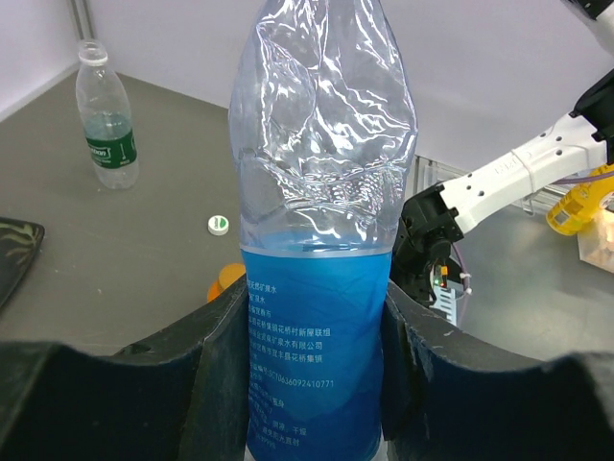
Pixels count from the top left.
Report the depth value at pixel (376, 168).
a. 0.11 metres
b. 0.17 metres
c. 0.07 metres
a
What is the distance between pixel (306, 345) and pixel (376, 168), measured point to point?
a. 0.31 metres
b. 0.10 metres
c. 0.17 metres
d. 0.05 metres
d
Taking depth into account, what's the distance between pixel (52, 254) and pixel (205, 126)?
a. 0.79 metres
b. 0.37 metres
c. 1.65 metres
b
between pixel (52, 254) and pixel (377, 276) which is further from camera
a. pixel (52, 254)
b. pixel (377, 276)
a
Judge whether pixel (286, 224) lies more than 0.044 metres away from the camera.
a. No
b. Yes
b
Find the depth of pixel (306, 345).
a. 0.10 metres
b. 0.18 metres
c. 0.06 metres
a
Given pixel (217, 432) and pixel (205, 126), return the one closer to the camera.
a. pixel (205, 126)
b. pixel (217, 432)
b
